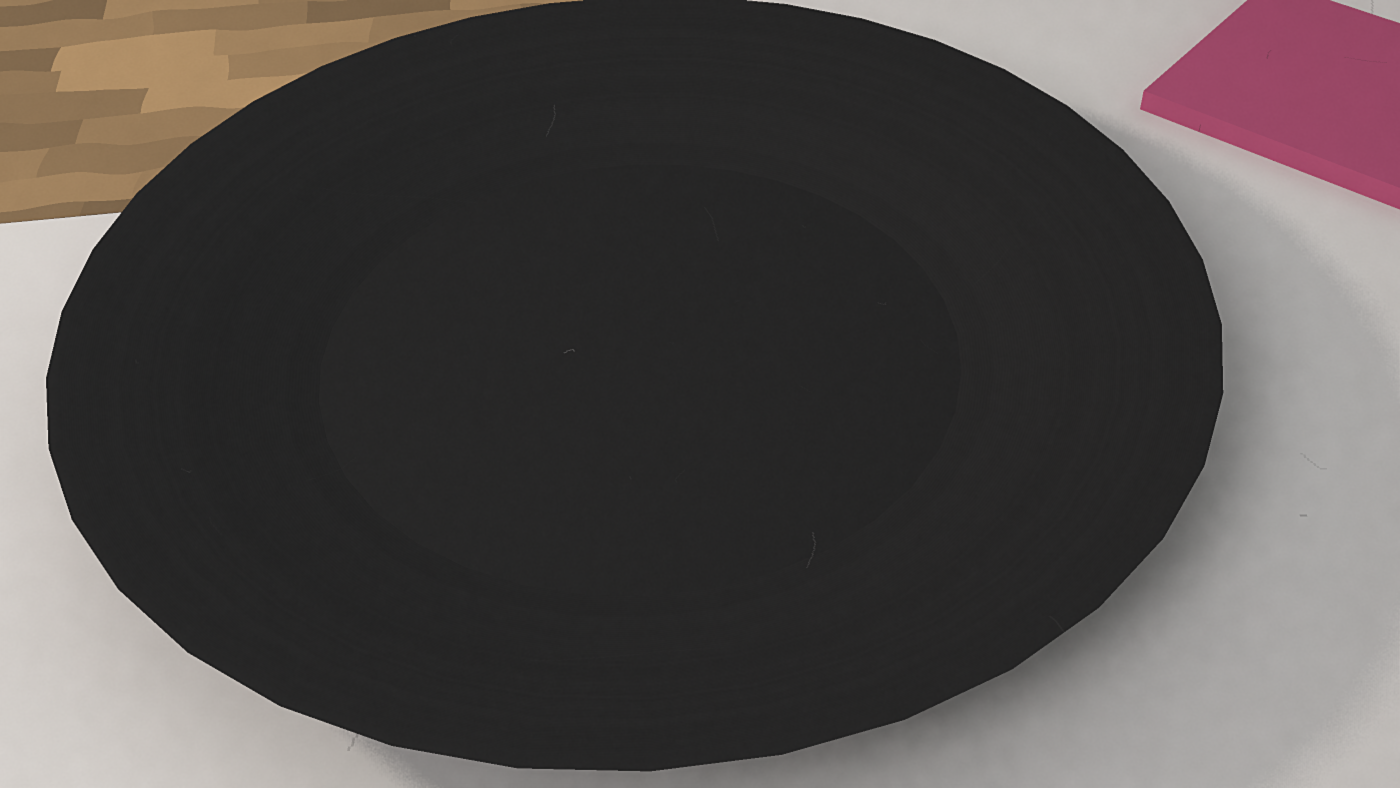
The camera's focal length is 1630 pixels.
- What's the distance to the plate at (634, 383) from the camera position, in meters?
- 0.391 m
- What's the distance to pixel (335, 447) from the camera position, in meters?
- 0.377 m
- What's the distance to pixel (629, 534) from the camera position, in meters?
- 0.355 m
- What's the distance to pixel (1207, 283) from the camera position, in meters?
- 0.382 m
